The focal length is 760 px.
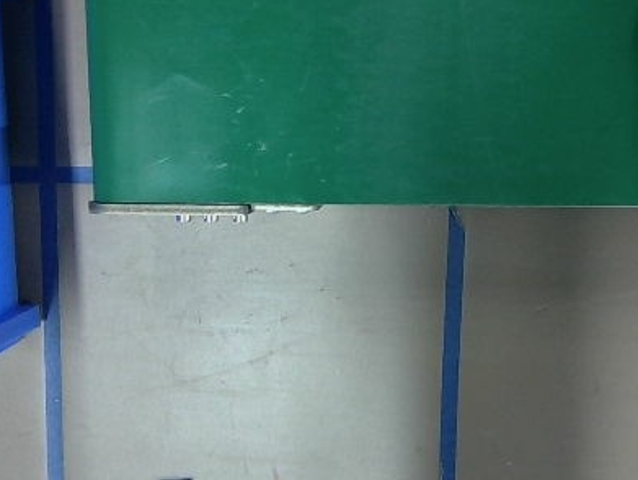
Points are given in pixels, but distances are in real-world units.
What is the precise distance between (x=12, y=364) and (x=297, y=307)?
0.177 meters

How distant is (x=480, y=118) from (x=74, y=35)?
0.239m

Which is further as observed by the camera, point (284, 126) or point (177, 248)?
point (177, 248)

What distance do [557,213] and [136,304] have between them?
0.254 meters

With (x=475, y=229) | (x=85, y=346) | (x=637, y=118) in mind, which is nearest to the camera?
(x=637, y=118)

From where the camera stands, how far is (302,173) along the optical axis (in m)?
0.370

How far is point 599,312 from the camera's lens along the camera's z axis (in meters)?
0.436

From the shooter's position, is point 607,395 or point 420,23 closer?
point 420,23

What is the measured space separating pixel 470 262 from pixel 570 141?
108 millimetres

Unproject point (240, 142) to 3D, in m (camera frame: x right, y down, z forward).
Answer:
(-0.038, -0.047, 0.371)

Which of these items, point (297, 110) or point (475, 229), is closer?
point (297, 110)

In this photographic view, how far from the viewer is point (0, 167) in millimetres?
442

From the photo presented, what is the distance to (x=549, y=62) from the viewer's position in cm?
35.2

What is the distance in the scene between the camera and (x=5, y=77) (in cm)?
44.7

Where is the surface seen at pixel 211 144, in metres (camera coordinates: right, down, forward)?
(-0.052, -0.047, 0.372)

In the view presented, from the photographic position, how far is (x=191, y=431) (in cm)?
47.0

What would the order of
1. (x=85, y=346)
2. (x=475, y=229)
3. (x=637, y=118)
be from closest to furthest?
(x=637, y=118) < (x=475, y=229) < (x=85, y=346)

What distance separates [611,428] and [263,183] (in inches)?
10.12

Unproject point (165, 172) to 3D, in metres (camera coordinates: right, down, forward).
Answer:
(-0.075, -0.033, 0.376)

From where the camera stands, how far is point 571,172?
35.7 cm

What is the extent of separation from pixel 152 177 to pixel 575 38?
21.4cm

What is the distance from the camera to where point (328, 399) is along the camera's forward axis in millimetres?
459

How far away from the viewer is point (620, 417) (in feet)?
1.457
